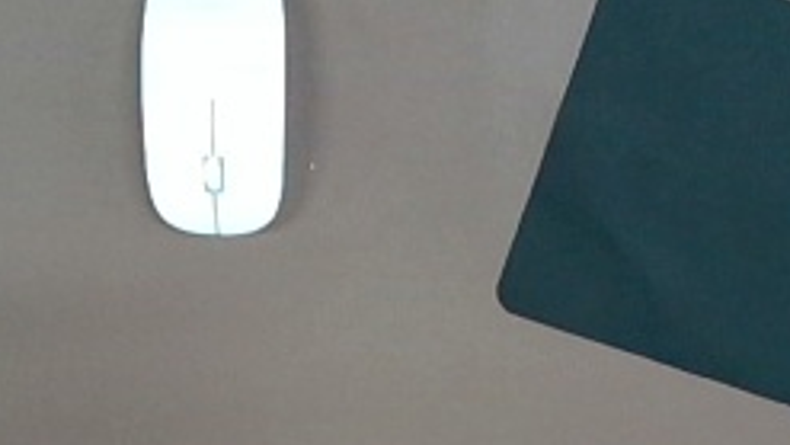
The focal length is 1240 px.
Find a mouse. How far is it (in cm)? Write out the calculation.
Position in the image: (215, 8)
Edge pixels: (142, 96), (283, 96)
Span in the image = 283 - 142 = 141 px
Real span ≈ 5.8 cm
Depth = focal length · real span / span in the image = 1240 · 5.8 / 141 = 51.0 cm
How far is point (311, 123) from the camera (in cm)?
53.5
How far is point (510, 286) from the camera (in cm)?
55.1
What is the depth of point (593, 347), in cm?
55.8
